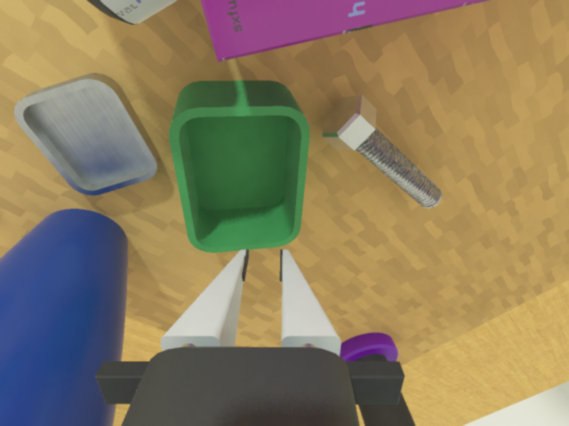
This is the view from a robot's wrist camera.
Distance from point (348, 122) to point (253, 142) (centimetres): 6.6 cm
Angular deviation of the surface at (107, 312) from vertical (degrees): 7 deg
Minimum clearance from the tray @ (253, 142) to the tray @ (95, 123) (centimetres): 1.7 cm
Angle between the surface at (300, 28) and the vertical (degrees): 90 deg
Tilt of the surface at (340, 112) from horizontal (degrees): 90 deg
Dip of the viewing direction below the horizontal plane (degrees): 50 deg
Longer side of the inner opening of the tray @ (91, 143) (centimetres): 6.0 cm
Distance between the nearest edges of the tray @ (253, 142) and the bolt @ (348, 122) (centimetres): 1.7 cm
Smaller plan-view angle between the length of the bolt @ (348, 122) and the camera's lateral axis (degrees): 41 deg
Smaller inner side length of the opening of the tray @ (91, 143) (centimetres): 5.1 cm
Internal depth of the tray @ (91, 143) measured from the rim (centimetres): 0.8 cm
